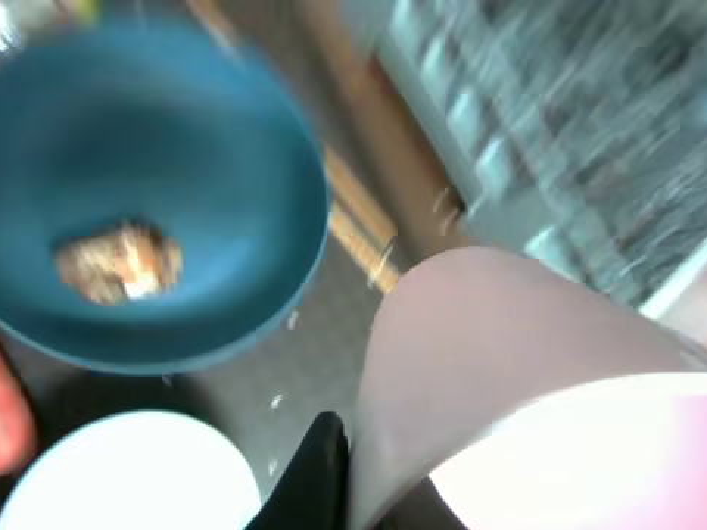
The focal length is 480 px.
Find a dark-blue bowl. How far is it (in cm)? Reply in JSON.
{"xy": [131, 162], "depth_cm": 30.1}
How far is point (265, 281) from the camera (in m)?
0.305
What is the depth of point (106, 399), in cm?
27.7
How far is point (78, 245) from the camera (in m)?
0.281
